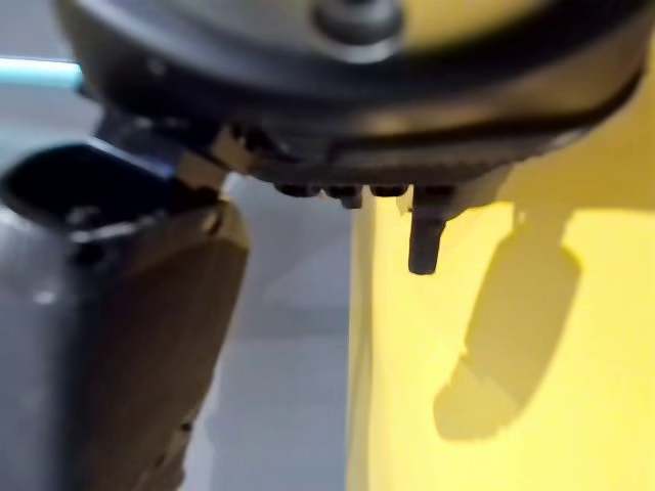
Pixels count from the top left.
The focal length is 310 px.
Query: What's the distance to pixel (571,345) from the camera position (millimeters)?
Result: 93
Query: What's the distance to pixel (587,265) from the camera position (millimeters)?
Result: 91
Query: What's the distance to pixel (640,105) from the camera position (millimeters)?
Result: 80
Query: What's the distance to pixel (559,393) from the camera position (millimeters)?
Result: 96
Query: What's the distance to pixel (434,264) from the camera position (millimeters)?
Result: 107
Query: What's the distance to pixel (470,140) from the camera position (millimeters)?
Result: 51
